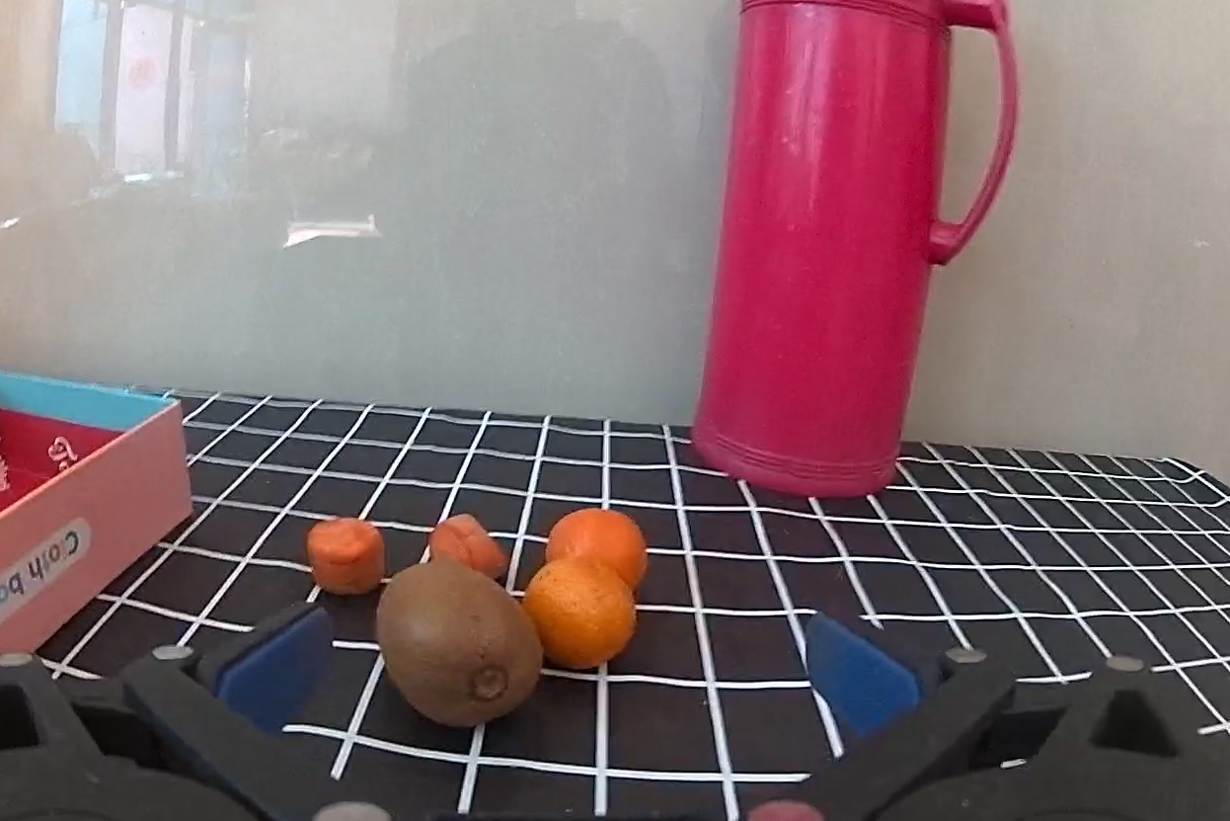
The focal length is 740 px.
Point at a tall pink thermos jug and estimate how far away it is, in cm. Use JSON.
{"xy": [832, 236], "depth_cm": 36.5}
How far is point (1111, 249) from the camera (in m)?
0.46
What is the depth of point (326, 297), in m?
0.50
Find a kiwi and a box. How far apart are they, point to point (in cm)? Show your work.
Kiwi: at (459, 646), depth ≈ 20.2 cm
Box: at (53, 495), depth ≈ 21.9 cm
Difference across the image ≈ 16.1 cm
Depth difference = 21.9 - 20.2 = 1.7 cm
Total distance = sqrt(difference across the image^2 + depth difference^2) = sqrt(16.1^2 + 1.7^2) = 16.2 cm
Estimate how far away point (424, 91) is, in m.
0.45
